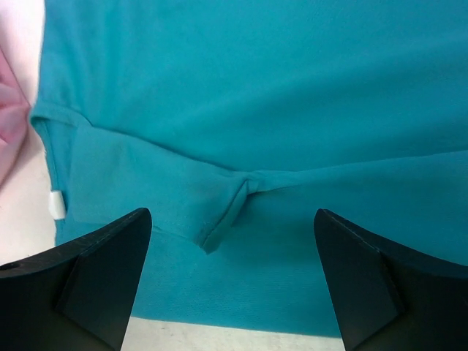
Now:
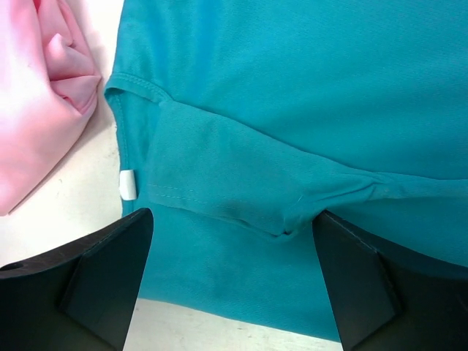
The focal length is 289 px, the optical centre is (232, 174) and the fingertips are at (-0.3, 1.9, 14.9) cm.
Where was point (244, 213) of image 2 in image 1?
[155, 221]
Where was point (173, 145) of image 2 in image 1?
[89, 166]
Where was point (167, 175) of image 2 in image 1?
[86, 194]
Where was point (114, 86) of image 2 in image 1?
[37, 115]
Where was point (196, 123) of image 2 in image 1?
[107, 144]
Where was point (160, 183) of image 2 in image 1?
[81, 202]
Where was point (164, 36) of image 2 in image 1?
[78, 67]
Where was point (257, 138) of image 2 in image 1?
[158, 153]
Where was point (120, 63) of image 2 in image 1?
[42, 93]
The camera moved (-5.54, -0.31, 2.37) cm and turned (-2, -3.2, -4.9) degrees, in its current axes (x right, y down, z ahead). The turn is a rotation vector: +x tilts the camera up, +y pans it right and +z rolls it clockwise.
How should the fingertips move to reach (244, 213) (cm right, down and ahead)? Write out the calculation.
Match in image 1: (155, 221)
Lens distortion: small
Corrected for the turn = (155, 221) rotated by (2, 3.2, 4.9) degrees = (169, 204)
Parallax in x = 169 - 244 = -75 px
Pixels from centre = 169 - 232 = -63 px
Depth = (focal length * move right - pixels from centre * move ahead) / parallax = (289 * (-5.54) - (-63) * 2.37) / (-75) = (-1601.06 - (-149.31)) / (-75) = -1451.75 / (-75) = 19.4 cm
Right of the camera = (x - centre x) * depth / focal length = (244 - 232) * 19.4 / 289 = 0.8 cm
Down from the camera = (y - centre y) * depth / focal length = (213 - 174) * 19.4 / 289 = 2.6 cm
Offset = (right, down, depth) - fingertips = (0.8, 2.6, 19.4) - (-0.3, 1.9, 14.9) = (1.1, 0.7, 4.5) cm
Between the fingers? no
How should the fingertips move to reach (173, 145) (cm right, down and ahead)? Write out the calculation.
Match in image 1: (89, 166)
Lens distortion: small
Corrected for the turn = (89, 166) rotated by (2, 3.2, 4.9) degrees = (110, 145)
Parallax in x = 110 - 173 = -63 px
Pixels from centre = 110 - 232 = -122 px
Depth = (focal length * move right - pixels from centre * move ahead) / parallax = (289 * (-5.54) - (-122) * 2.37) / (-63) = (-1601.06 - (-289.14)) / (-63) = -1311.92 / (-63) = 20.8 cm
Right of the camera = (x - centre x) * depth / focal length = (173 - 232) * 20.8 / 289 = -4.2 cm
Down from the camera = (y - centre y) * depth / focal length = (145 - 174) * 20.8 / 289 = -2.1 cm
Offset = (right, down, depth) - fingertips = (-4.2, -2.1, 20.8) - (-0.3, 1.9, 14.9) = (-3.9, -4.0, 5.9) cm
Between the fingers? no
